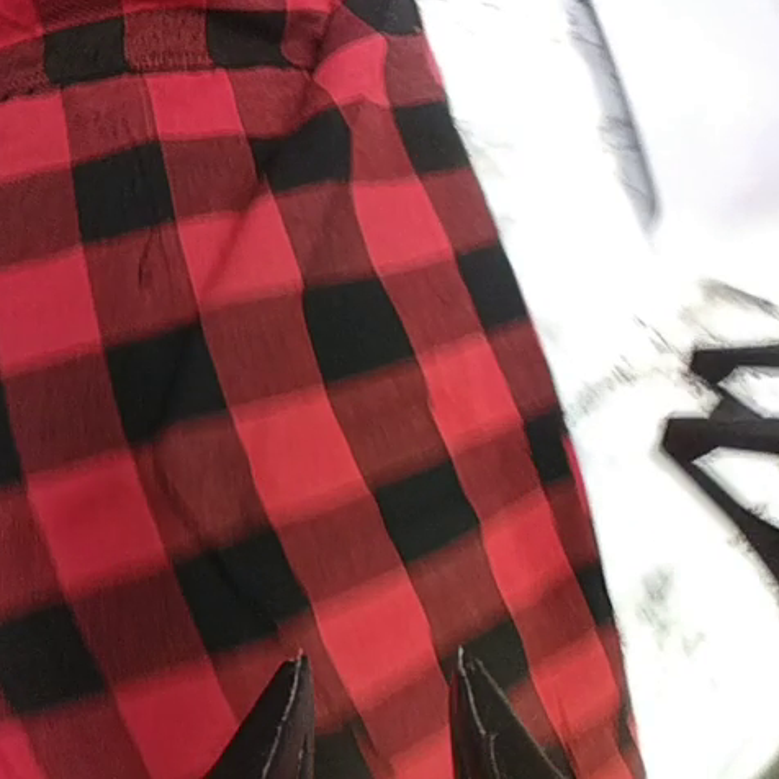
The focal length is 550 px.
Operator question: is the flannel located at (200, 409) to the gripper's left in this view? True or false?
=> true
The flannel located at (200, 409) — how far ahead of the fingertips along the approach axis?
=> 9.4 centimeters
